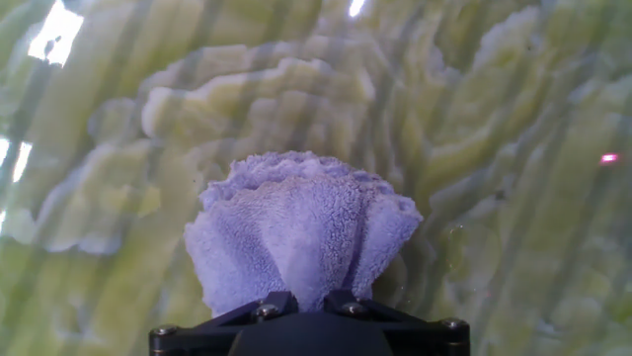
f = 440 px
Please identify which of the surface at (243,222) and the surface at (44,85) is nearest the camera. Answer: That's the surface at (243,222).
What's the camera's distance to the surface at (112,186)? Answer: The camera is 28.3cm from the surface at (112,186).
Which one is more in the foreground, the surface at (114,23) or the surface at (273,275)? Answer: It looks like the surface at (273,275) is nearer.
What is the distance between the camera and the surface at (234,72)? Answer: Maybe 28.3cm.
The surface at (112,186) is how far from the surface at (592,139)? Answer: My estimate is 31.5cm.
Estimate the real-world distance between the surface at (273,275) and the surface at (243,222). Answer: Roughly 2.7cm in a straight line.
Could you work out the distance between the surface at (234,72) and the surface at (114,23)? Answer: About 7.9cm apart.
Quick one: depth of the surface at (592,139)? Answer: It's roughly 29.8cm from the lens.
